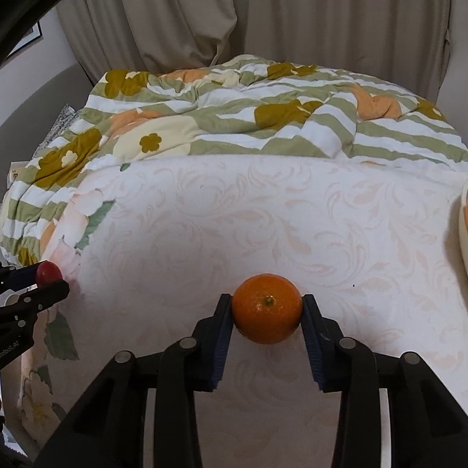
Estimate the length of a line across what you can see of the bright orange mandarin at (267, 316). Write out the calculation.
Actual size ≈ 3.6 cm
Edges: (263, 274), (271, 344)
Apparent size = √((271 − 263)² + (344 − 274)²) = 70 px
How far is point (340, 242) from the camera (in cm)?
16.3
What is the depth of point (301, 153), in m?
0.390
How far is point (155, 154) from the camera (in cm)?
51.4
